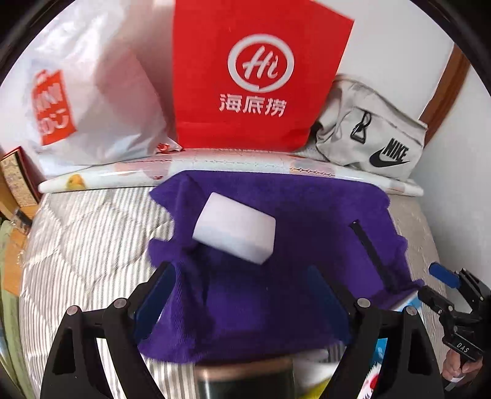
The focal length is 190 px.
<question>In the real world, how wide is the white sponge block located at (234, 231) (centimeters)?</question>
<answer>5.5cm</answer>
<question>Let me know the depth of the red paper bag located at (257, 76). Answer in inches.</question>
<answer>7.8in</answer>
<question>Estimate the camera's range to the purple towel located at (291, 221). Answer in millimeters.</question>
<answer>251mm</answer>
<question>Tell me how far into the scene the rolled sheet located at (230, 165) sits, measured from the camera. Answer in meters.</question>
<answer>0.239m</answer>
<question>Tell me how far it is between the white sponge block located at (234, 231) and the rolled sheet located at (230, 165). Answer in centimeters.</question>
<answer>9.5cm</answer>
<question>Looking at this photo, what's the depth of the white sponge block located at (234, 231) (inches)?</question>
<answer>7.4in</answer>
